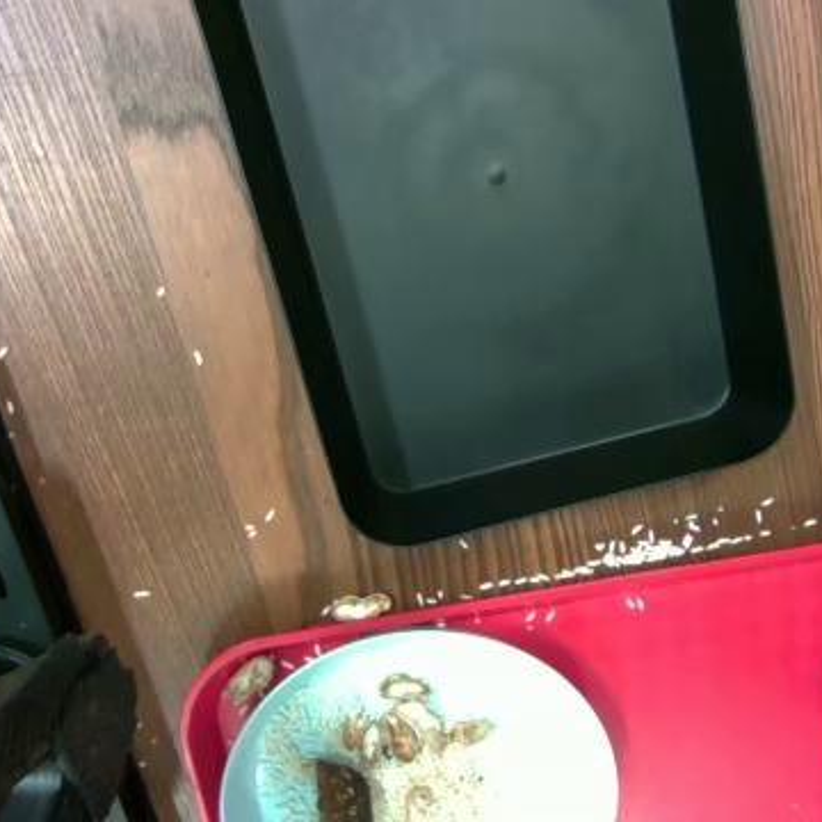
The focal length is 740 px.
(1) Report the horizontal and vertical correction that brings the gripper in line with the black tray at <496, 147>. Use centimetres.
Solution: right by 0.4, up by 3.6
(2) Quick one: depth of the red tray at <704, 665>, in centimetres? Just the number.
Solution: 36.5
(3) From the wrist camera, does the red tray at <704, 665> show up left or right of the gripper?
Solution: right
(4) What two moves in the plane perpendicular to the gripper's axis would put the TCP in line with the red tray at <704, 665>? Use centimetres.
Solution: right by 10.7, down by 20.0
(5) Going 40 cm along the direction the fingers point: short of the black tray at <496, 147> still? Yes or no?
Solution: no
